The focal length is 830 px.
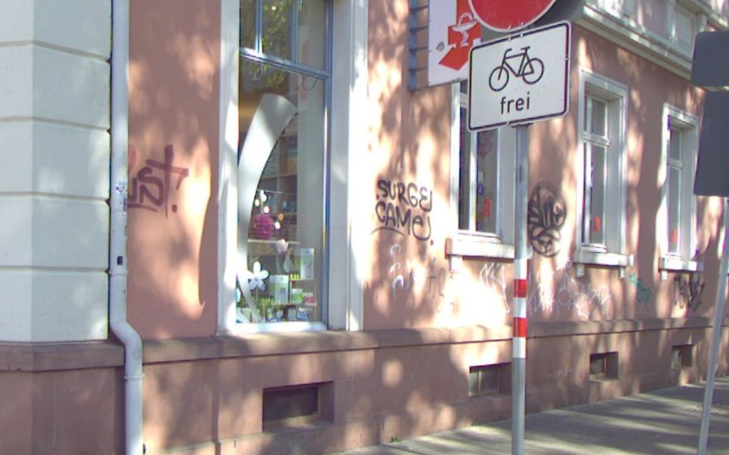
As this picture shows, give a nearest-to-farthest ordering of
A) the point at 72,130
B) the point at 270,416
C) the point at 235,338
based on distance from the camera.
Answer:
the point at 72,130, the point at 235,338, the point at 270,416

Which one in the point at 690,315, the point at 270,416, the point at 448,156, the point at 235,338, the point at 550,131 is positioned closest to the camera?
the point at 235,338

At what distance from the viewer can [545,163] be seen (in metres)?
9.10

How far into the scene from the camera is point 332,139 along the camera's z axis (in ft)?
22.2

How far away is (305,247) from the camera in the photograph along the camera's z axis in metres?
6.72

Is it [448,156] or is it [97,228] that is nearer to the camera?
[97,228]

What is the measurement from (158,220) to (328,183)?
75.5 inches

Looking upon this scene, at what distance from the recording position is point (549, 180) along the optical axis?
920 centimetres

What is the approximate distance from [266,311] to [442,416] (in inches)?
69.6

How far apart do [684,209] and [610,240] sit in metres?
2.53

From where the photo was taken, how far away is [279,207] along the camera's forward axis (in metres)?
7.35

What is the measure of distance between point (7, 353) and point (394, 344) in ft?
11.3

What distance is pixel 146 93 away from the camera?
5.04 meters

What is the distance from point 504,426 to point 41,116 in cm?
505

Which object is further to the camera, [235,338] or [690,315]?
[690,315]

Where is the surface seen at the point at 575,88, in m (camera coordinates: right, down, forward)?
(0.96, -0.62, 4.18)

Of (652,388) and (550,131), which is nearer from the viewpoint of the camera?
(550,131)

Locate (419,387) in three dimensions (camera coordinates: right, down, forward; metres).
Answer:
(0.46, 1.31, 7.15)

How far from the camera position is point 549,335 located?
8.99 m

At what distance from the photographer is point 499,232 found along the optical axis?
8658 millimetres

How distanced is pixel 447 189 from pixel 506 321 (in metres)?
1.52

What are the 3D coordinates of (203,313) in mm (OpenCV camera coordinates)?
(-1060, 541, 5359)

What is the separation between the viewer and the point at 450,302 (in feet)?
25.1
